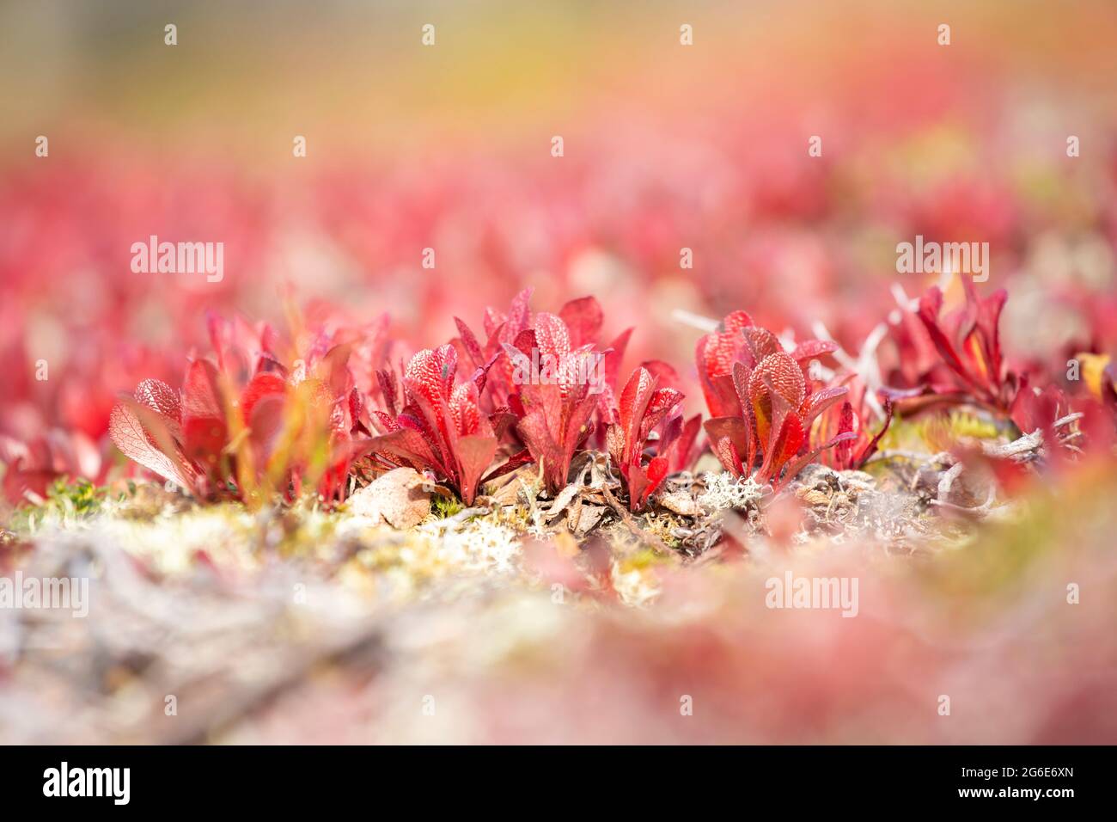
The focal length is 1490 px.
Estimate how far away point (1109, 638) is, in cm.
31.8
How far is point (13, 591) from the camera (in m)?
0.38
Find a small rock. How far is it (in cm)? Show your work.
Pixel: (394, 499)
Edge pixels: (349, 505), (429, 494)
Size in pixels = √((429 − 349)² + (505 − 494)²) = 81 px
Real size ≈ 2.2 cm
Distance from the camera = focal length × real size / size in pixels = 1490 × 2.2 / 81 = 40.5 cm
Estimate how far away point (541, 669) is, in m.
0.33
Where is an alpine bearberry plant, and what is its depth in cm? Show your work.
Pixel: (762, 401)
Edge pixels: (733, 313), (789, 479)
Size in pixels = √((789 − 733)² + (479 − 313)²) = 175 px
Real size ≈ 4.8 cm
Distance from the camera = focal length × real size / size in pixels = 1490 × 4.8 / 175 = 40.9 cm
